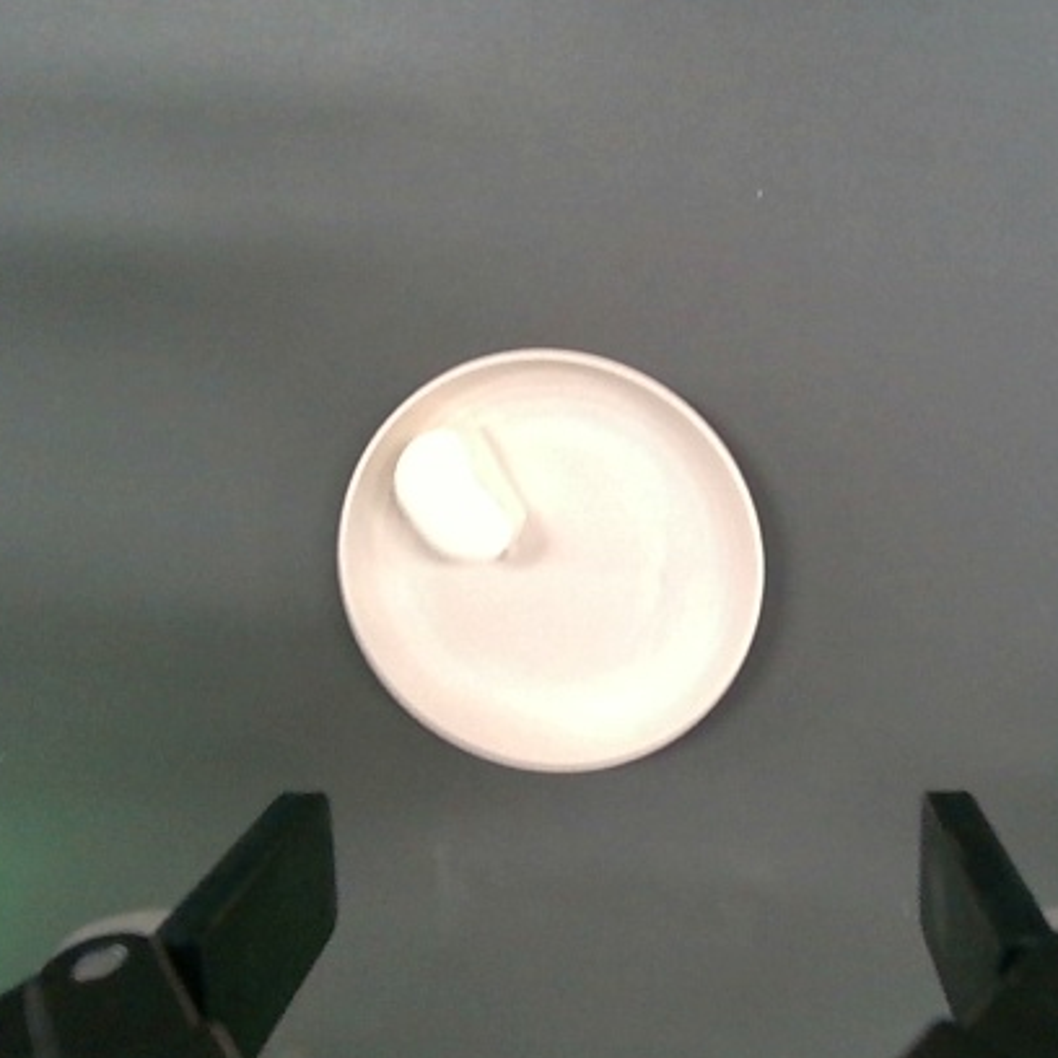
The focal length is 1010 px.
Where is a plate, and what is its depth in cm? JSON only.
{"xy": [571, 652], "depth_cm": 48.3}
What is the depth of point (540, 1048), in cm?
52.4
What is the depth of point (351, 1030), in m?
0.530
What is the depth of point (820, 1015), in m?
0.510
